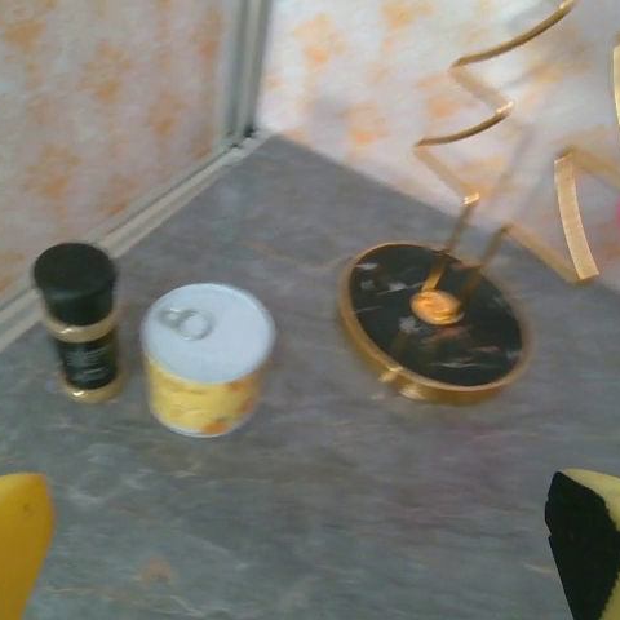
Left or right: where is the gold rack at (x=434, y=320) relative to the jaws?
right
can u tell if the can at (x=207, y=357) is left or right of gripper
left
Does the black-capped jar at (x=78, y=323) lie on the left-hand or right-hand side of the gripper?
left
